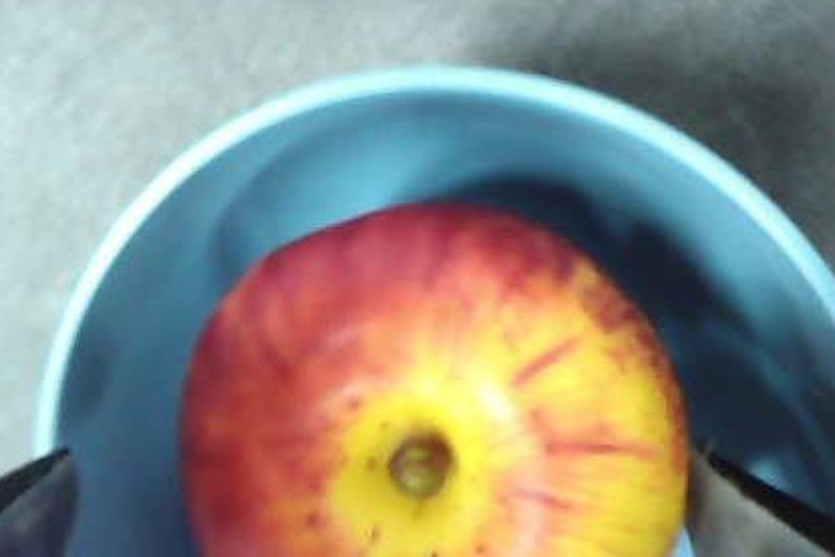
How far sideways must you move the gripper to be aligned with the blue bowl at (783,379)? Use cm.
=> 5.8 cm to the right
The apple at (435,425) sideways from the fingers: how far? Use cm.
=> 0.6 cm to the right
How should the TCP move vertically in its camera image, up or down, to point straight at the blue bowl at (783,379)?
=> up
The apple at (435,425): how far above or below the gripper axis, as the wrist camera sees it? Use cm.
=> 1.5 cm up
